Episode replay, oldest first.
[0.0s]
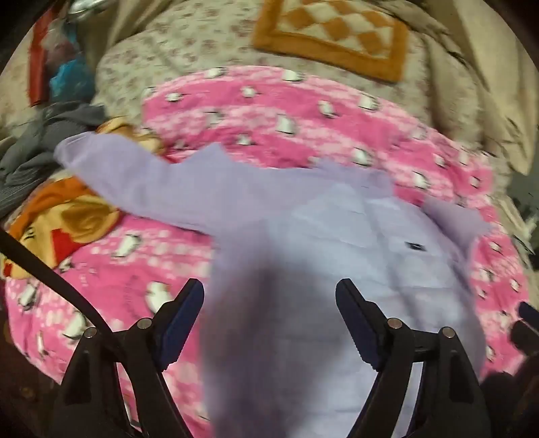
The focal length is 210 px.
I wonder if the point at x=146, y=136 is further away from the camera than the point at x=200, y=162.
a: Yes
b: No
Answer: a
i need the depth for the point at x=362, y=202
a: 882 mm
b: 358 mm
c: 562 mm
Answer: b
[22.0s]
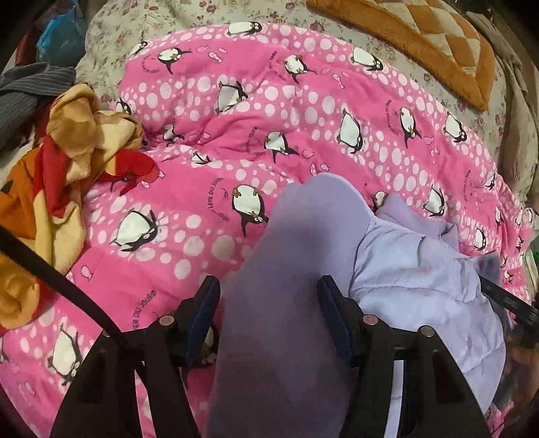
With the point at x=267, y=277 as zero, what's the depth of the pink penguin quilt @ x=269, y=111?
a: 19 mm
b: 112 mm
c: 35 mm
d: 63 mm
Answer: b
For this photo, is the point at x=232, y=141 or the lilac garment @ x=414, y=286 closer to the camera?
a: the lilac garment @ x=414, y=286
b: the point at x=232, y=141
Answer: a
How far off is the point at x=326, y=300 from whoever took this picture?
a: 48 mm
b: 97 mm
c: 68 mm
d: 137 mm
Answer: b
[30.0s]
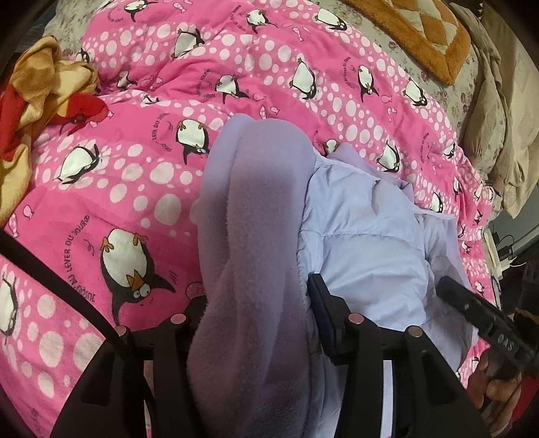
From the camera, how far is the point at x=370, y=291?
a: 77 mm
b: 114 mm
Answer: b
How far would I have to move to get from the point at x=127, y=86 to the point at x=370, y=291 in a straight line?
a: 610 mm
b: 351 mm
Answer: b
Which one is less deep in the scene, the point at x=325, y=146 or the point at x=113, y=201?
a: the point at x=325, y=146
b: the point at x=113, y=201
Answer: b
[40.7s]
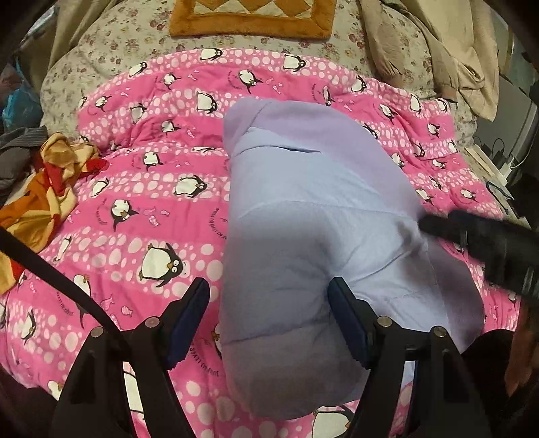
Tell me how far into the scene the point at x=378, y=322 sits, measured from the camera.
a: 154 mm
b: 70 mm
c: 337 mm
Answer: b
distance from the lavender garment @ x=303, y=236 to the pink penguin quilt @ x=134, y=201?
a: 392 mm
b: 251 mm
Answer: b
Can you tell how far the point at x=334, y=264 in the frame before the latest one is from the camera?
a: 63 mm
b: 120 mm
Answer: b
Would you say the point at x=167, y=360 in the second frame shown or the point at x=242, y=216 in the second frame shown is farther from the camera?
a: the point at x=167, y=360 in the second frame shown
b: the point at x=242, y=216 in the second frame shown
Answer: b
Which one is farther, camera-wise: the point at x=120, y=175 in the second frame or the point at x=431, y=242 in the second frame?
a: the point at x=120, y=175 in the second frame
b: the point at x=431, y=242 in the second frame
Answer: a
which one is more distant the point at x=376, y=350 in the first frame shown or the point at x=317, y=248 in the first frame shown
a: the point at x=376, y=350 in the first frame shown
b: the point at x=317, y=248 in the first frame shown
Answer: b
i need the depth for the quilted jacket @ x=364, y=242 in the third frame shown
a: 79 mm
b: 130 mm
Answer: b
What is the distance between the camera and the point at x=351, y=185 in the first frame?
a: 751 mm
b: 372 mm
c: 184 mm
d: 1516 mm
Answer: b
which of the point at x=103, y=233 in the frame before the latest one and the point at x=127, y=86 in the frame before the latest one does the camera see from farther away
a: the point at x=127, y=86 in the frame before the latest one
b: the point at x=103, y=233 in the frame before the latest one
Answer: a
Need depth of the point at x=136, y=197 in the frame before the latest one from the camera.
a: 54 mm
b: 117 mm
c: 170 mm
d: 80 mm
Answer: b
